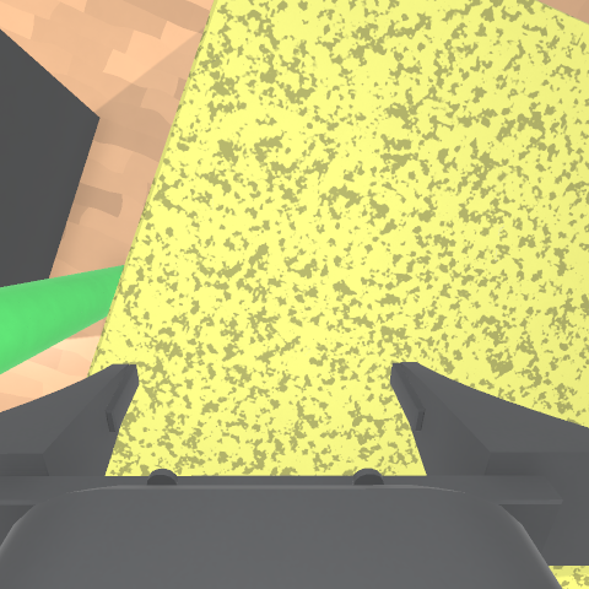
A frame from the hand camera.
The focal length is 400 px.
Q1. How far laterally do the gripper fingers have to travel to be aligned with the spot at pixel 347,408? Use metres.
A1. right by 0.040 metres

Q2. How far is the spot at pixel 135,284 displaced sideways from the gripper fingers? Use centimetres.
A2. left by 5.6 centimetres

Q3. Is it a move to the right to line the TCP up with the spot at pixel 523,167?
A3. yes

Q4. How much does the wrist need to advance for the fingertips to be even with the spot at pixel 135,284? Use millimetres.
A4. 63 millimetres

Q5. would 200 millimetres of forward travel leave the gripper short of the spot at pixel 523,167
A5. no

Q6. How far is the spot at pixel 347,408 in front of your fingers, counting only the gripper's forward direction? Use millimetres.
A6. 51 millimetres

